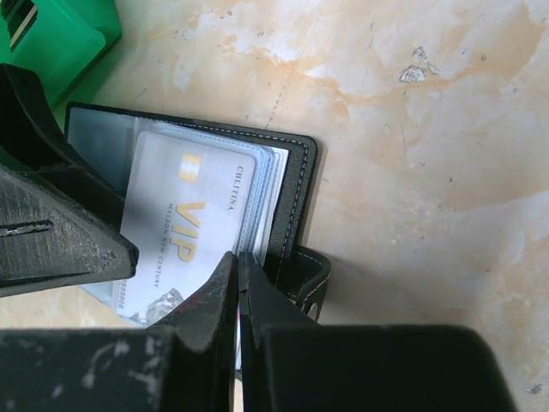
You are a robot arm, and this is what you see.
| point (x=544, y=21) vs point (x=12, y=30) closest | point (x=544, y=21) |
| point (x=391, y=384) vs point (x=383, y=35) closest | point (x=391, y=384) |
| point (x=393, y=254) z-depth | 0.128 m |
